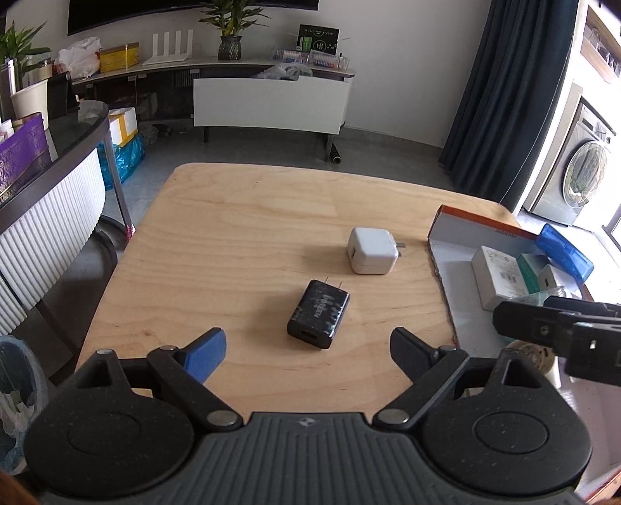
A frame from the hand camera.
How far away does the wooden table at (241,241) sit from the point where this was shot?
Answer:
246 millimeters
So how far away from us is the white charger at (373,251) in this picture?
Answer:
224 millimeters
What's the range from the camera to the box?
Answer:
268 millimeters
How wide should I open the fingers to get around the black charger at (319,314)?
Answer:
29 millimeters
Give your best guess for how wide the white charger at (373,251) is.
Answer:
43 millimeters
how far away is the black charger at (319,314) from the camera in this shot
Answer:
184 millimeters
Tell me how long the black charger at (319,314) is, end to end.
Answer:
43 millimeters
